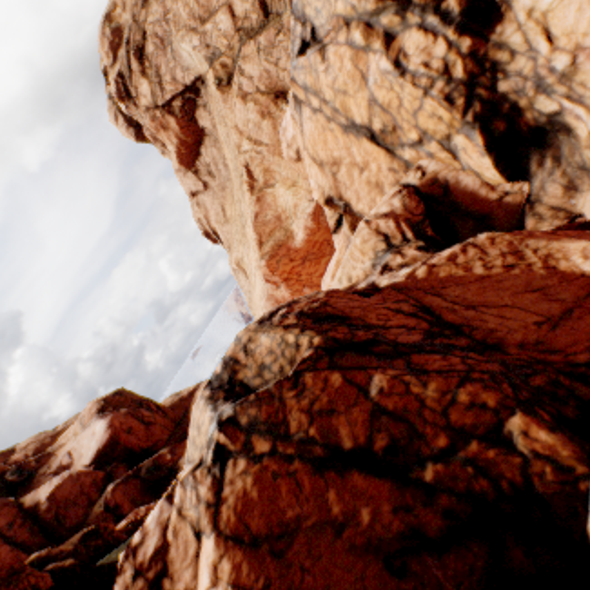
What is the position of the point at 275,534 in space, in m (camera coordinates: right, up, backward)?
(-0.29, -3.06, -7.71)

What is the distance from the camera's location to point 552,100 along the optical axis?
39.0ft

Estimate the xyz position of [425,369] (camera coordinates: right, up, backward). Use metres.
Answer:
(1.80, -1.02, -8.37)

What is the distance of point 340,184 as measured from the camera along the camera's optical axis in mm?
18246

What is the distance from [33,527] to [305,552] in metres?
44.4

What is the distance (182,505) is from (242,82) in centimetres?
2262

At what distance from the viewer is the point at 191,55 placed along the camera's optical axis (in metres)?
30.2

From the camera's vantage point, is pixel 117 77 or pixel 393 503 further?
pixel 117 77

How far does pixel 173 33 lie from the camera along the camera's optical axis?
30384 millimetres

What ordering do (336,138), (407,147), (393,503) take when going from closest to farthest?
1. (393,503)
2. (407,147)
3. (336,138)

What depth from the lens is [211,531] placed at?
315 inches

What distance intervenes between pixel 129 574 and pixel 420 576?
408 cm

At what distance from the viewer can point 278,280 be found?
28984 mm

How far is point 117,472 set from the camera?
4768cm

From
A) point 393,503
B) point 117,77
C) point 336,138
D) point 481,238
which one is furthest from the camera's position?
point 117,77

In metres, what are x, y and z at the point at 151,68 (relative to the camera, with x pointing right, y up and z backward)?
(-8.47, 13.32, -32.72)

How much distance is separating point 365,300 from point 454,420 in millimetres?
3498

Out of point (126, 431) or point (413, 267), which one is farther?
point (126, 431)

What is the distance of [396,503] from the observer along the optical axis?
7557mm

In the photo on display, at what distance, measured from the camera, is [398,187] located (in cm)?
1440

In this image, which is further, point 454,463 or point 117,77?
point 117,77

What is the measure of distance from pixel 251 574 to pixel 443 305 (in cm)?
530

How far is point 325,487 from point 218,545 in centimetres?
160
